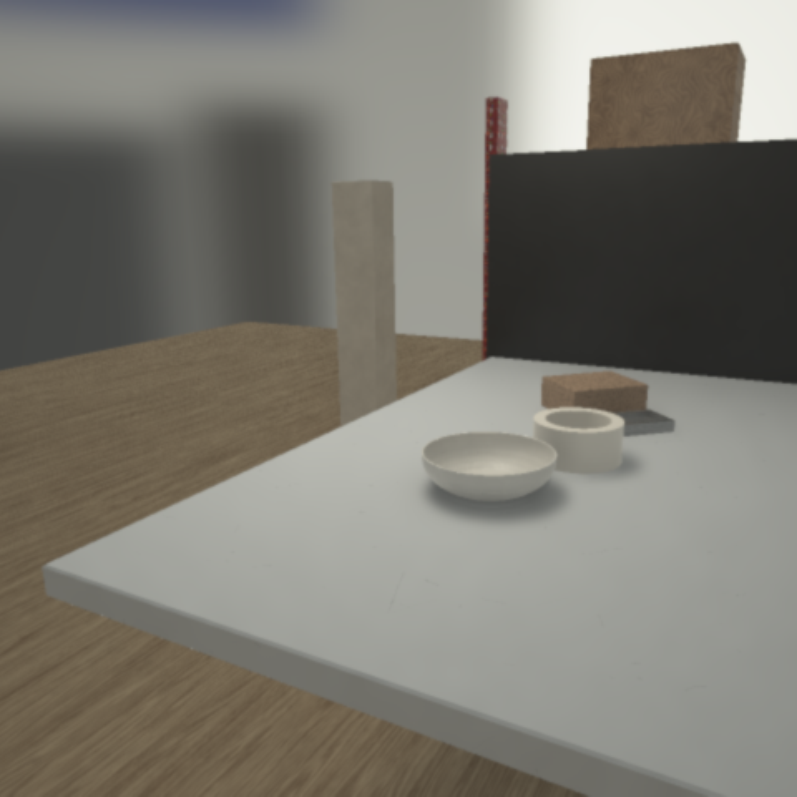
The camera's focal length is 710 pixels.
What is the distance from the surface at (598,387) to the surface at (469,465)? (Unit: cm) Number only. 29
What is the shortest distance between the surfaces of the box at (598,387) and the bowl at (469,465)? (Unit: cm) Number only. 20
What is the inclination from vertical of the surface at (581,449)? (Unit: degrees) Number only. 0
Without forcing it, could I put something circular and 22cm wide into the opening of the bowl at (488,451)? no
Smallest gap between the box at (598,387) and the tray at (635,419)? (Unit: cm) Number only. 2
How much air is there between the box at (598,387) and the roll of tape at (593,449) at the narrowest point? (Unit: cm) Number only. 10
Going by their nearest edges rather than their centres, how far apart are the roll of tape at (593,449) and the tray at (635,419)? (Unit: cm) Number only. 5
